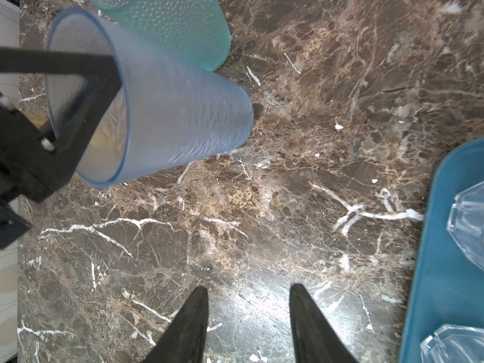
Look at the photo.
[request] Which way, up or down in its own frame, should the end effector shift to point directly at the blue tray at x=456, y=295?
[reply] down
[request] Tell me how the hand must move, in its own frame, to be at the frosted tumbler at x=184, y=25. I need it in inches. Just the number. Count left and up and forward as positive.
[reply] 2.2, 4.7, 5.5
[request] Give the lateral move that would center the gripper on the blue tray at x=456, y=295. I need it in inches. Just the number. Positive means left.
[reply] -6.6
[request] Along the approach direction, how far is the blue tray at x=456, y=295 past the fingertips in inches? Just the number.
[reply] 1.8
